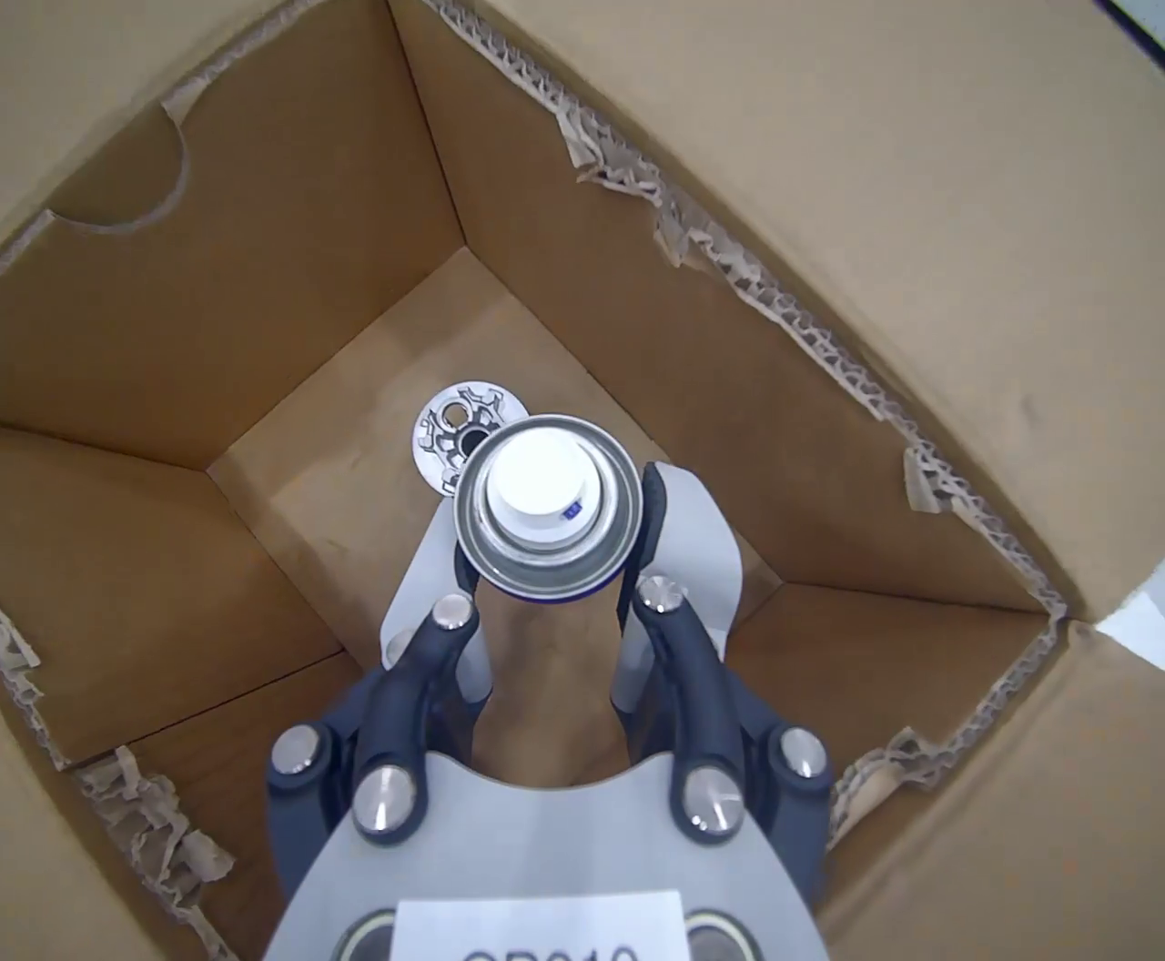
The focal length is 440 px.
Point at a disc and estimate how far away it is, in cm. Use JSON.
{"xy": [446, 428], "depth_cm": 21.3}
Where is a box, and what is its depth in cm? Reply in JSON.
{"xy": [819, 227], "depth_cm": 11.3}
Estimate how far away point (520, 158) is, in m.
0.153
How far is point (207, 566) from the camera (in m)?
0.212
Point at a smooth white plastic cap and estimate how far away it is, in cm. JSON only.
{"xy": [532, 483], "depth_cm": 8.8}
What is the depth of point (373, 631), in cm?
25.3
